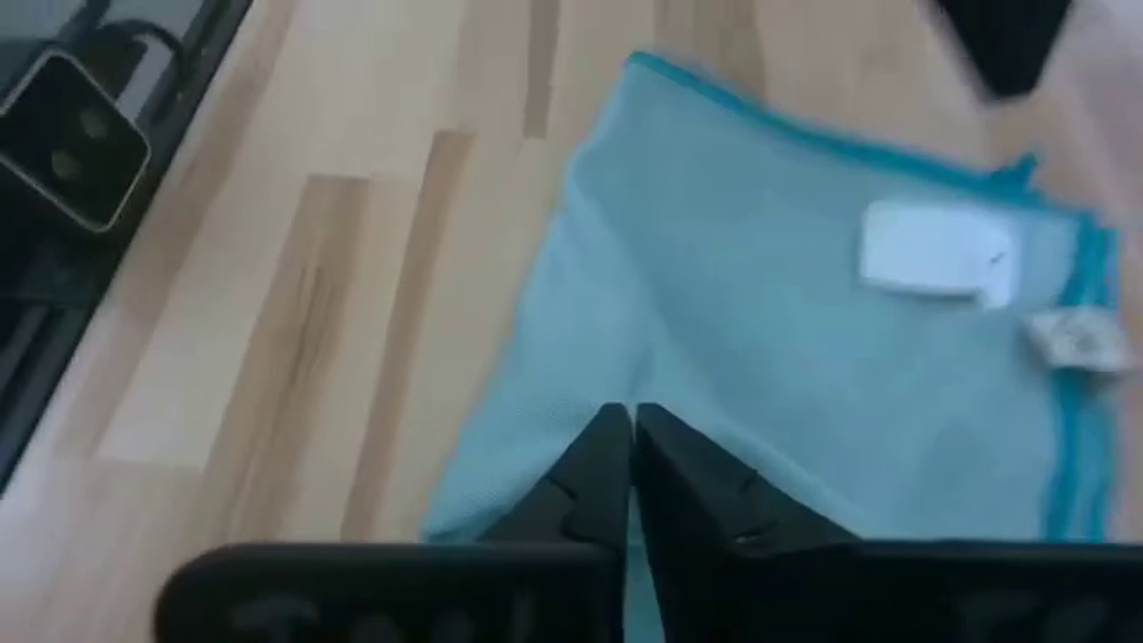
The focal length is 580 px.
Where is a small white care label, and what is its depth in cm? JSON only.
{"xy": [938, 247], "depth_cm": 20.7}
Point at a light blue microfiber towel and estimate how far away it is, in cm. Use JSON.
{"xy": [879, 393], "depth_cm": 18.1}
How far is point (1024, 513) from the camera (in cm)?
16.4
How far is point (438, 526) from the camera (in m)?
0.160
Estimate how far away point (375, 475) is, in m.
0.167
